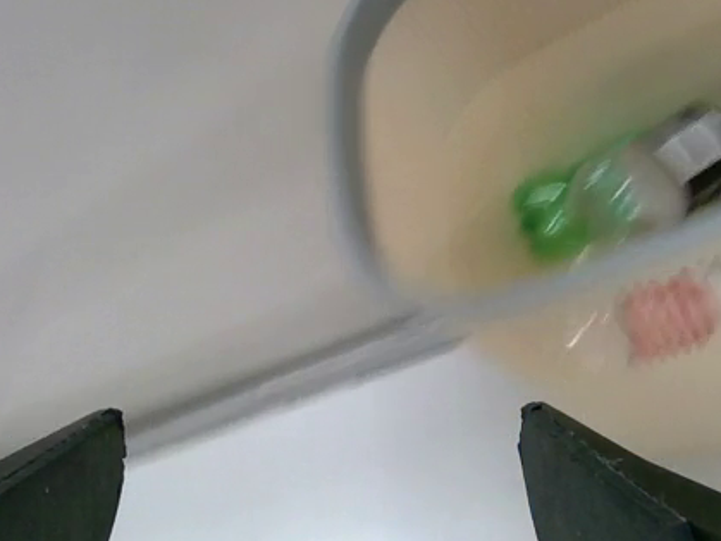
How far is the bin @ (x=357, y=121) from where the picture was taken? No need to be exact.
35 centimetres
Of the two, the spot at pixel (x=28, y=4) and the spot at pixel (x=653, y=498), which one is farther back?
the spot at pixel (x=28, y=4)
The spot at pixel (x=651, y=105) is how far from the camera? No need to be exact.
46 centimetres
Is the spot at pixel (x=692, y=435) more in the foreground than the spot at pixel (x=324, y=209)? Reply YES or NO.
YES
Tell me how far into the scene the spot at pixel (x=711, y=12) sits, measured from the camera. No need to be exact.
40 centimetres
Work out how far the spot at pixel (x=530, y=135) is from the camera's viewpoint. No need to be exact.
46 centimetres
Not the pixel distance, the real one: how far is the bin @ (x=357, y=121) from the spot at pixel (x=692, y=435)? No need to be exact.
26 centimetres
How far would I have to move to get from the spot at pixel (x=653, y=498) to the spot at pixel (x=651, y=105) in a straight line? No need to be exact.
42 centimetres
